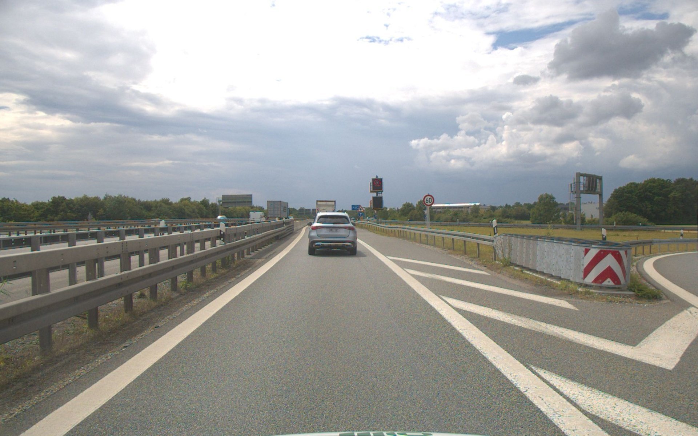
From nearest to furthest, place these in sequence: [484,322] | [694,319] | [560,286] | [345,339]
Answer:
[345,339] < [484,322] < [694,319] < [560,286]

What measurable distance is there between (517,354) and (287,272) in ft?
34.0

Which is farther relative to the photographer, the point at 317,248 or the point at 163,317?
the point at 317,248

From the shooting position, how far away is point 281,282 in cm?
1364

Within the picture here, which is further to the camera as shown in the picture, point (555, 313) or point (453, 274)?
point (453, 274)

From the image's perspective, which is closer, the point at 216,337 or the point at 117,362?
the point at 117,362

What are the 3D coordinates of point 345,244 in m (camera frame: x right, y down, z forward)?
(-0.33, 1.05, 21.46)

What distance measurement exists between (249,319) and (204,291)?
3.83 m

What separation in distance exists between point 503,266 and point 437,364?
1224cm

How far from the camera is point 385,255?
77.3 feet

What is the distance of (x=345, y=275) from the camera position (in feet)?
50.2

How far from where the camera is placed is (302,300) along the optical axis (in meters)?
10.9

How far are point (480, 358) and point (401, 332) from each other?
1.56 meters

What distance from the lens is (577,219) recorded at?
79523mm

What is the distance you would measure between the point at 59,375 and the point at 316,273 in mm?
10175

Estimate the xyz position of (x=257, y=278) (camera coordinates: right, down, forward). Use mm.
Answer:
(-2426, 1525, 14631)

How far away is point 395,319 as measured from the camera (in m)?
8.74

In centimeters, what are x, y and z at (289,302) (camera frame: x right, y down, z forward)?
(-118, 152, 1057)

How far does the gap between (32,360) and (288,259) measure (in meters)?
14.6

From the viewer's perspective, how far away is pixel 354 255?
22202 mm

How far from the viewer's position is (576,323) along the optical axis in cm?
853

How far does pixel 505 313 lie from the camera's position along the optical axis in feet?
30.7

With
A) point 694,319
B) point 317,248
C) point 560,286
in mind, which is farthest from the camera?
point 317,248
